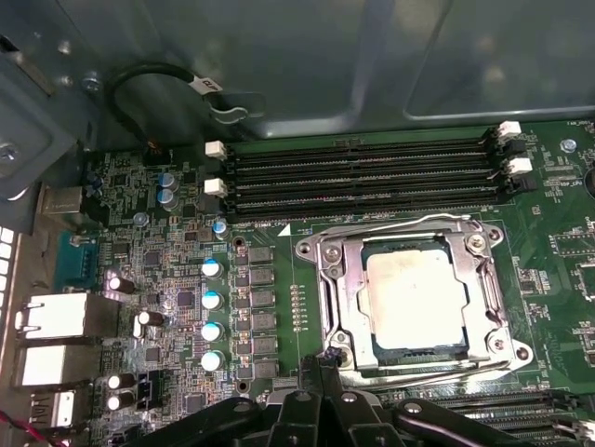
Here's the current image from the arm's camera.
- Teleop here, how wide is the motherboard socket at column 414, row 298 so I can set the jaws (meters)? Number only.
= 0.084
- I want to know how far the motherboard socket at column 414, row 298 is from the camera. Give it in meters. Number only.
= 0.168
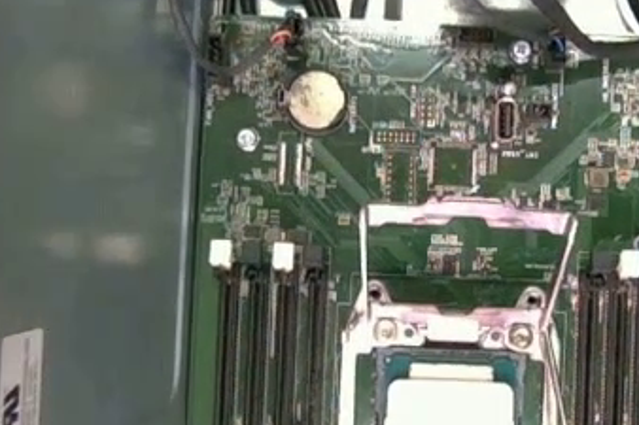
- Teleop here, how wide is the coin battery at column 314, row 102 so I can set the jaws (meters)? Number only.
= 0.023
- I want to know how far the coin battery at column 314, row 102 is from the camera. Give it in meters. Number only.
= 0.259
